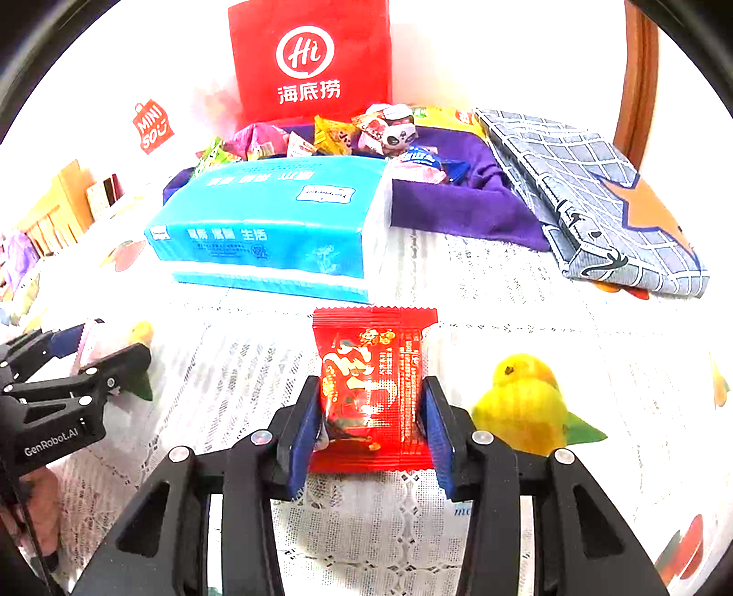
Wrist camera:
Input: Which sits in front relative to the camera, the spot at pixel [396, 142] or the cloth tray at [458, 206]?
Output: cloth tray at [458, 206]
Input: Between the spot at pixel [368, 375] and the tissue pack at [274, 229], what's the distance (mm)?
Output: 79
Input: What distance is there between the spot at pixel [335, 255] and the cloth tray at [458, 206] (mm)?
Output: 110
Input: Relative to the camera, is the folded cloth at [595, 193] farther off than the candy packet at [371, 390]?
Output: yes
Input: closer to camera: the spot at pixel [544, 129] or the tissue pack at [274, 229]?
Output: tissue pack at [274, 229]
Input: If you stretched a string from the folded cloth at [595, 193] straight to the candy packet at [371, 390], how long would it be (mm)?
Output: 341
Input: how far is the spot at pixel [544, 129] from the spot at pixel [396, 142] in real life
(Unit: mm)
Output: 266
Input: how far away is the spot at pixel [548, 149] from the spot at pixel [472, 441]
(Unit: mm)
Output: 407
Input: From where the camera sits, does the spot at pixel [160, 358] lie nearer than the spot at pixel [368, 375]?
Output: no
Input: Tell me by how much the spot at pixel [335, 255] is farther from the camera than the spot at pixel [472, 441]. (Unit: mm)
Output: 54
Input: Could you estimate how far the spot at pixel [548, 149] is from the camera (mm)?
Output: 291
